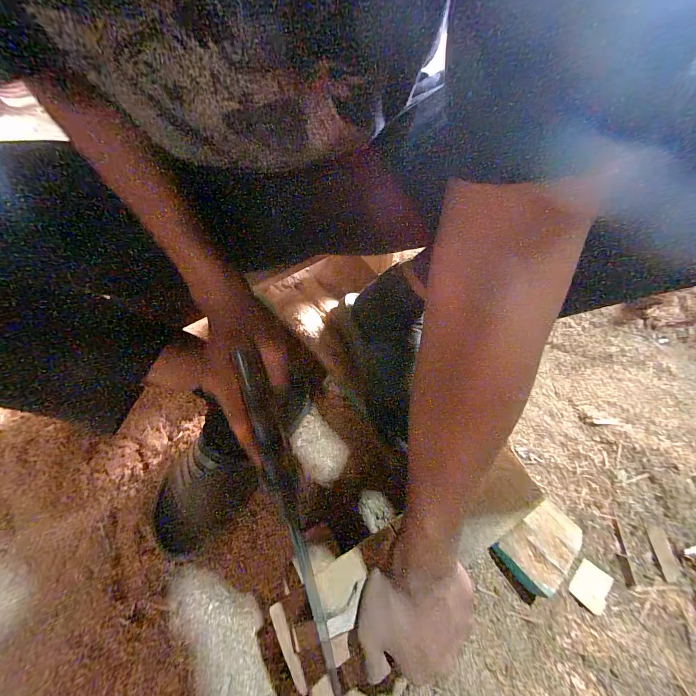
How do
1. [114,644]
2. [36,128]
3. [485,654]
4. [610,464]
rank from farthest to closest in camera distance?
[36,128], [610,464], [114,644], [485,654]

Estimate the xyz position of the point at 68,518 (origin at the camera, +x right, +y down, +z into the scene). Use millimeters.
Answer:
(-353, 216, 425)

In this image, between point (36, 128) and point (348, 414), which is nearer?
point (348, 414)

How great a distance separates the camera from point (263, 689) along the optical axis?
0.336m

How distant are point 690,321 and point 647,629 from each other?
44.6 cm

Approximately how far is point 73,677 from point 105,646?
0.037 m

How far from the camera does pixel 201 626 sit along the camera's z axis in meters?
0.365

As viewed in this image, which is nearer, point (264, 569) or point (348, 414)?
point (264, 569)

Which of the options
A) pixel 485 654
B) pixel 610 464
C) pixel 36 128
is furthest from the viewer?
pixel 36 128

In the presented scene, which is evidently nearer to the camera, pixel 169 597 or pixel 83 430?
pixel 169 597

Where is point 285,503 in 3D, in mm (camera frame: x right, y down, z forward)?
(-81, 201, 436)

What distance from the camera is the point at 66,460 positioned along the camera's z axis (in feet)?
1.511

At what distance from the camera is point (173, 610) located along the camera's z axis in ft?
1.223

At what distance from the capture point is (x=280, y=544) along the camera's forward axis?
16.16 inches

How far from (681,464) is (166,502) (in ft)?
2.094

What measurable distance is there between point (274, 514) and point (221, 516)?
6.6 cm

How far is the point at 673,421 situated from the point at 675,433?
0.065 feet

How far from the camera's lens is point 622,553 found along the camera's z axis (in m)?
0.377

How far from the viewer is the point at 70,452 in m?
0.465

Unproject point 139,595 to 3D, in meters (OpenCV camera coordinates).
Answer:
(-0.236, 0.279, 0.381)

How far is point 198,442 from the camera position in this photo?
460 mm

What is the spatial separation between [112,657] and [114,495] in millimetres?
166

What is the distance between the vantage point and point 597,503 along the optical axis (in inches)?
15.63
